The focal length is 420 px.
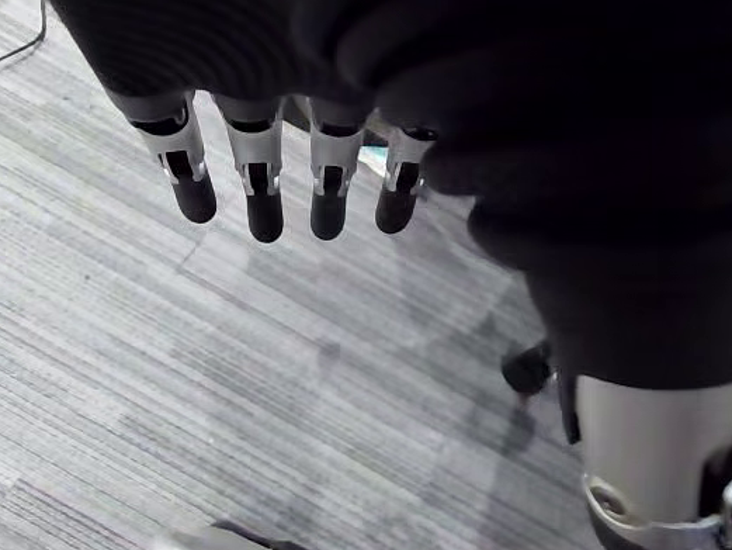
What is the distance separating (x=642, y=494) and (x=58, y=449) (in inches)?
24.57

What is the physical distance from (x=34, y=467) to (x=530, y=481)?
2.221 ft

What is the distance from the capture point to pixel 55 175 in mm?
649

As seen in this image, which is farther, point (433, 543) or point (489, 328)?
point (489, 328)

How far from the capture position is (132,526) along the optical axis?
0.487 m

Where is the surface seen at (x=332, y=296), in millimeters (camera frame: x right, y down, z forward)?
(-56, 36, 691)

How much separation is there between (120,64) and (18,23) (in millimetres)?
1008

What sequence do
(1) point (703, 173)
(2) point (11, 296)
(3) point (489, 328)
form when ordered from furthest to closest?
(3) point (489, 328), (2) point (11, 296), (1) point (703, 173)

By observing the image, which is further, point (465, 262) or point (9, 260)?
point (465, 262)

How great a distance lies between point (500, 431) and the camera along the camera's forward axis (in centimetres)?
67.1

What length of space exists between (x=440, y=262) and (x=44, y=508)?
2.200 ft

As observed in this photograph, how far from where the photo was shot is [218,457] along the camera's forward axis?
1.782ft

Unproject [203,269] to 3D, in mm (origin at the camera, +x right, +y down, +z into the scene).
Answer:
(-254, -8, 648)

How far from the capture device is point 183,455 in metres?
0.533

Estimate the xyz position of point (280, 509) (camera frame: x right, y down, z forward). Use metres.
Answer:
(-0.112, 0.308, 0.538)

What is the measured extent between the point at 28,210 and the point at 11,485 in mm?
381

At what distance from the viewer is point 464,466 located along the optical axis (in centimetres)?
63.0

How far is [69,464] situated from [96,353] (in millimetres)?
139

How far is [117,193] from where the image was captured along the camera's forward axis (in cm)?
66.4

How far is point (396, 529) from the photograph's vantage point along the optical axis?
56.7 cm

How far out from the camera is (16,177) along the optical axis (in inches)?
24.77

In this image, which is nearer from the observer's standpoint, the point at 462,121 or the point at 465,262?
the point at 462,121

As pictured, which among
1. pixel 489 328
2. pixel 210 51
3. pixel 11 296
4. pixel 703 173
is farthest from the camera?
pixel 489 328
